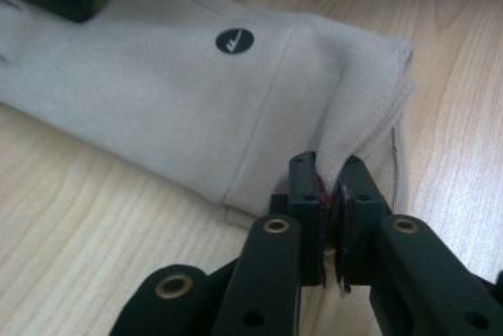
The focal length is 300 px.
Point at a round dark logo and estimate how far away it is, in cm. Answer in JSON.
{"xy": [236, 38], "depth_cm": 13.4}
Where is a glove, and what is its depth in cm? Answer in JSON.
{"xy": [208, 87], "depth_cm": 12.5}
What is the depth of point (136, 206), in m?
0.12
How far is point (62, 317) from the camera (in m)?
0.11
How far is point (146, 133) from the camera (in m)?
0.12
